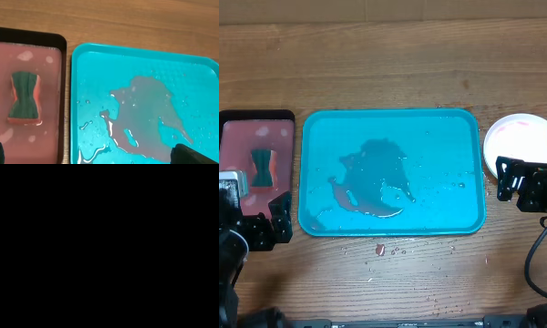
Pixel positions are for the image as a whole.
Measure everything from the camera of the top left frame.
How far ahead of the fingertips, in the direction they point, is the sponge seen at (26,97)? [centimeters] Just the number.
19.4

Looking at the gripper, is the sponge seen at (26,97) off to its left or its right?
left

